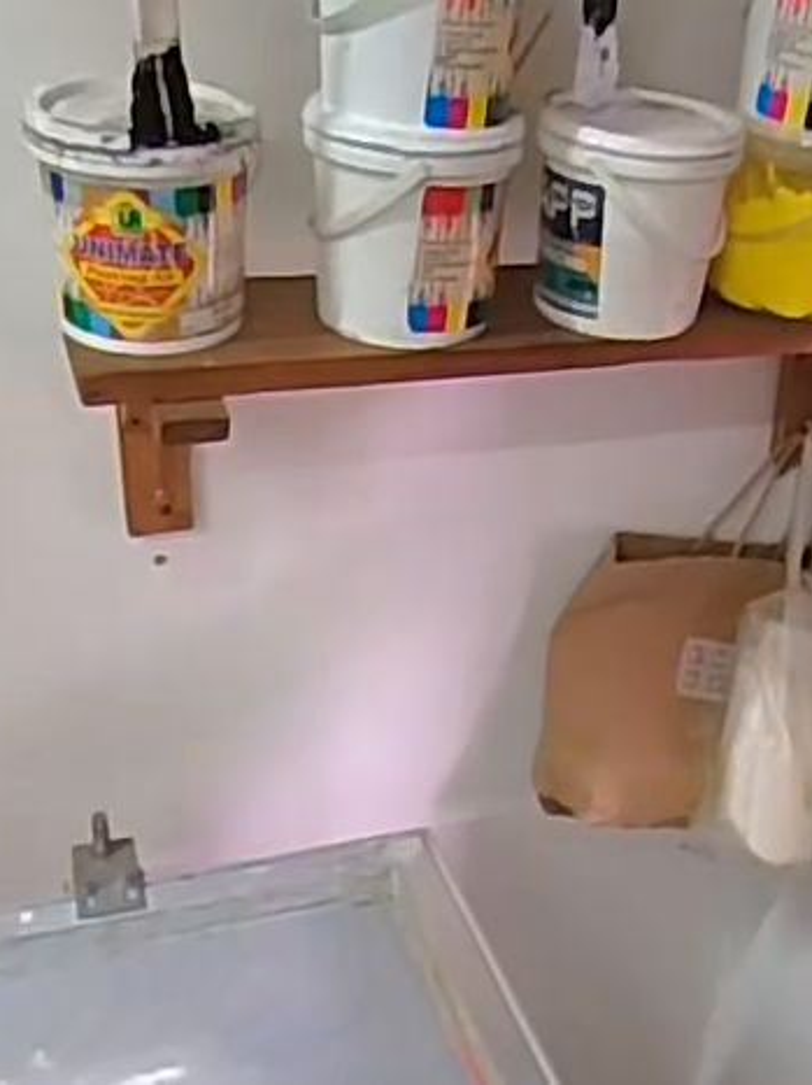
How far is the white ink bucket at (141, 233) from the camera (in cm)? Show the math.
Endpoints: (109, 79), (110, 353)
Physical size ≈ 15.6 cm
Size in pixels = √((110 − 109)² + (353 − 79)²) = 274 px
Focal length ≈ 1360 px
Depth = focal length × physical size / size in pixels = 1360 × 15.6 / 274 = 77.4 cm
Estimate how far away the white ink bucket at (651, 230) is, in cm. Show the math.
Endpoints: (641, 88), (641, 342)
Physical size ≈ 15.8 cm
Size in pixels = 342 − 88 = 254 px
Depth = focal length × physical size / size in pixels = 1360 × 15.8 / 254 = 84.6 cm
